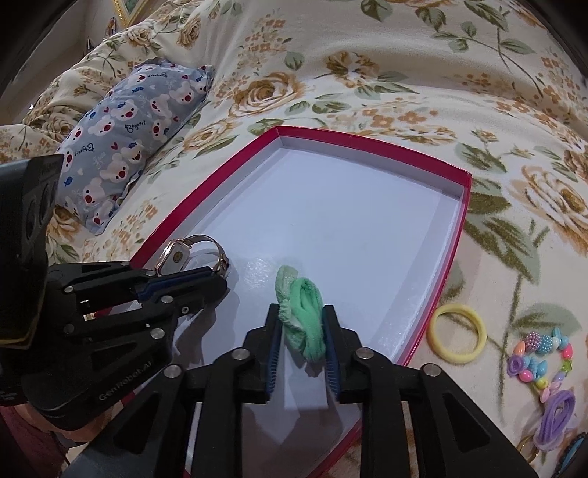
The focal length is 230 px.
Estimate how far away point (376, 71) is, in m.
0.297
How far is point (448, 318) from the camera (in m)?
0.108
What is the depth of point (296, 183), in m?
0.205
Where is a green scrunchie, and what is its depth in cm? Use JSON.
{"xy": [303, 313], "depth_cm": 10.7}
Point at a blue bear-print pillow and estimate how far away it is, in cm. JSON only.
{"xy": [129, 121], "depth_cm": 36.4}
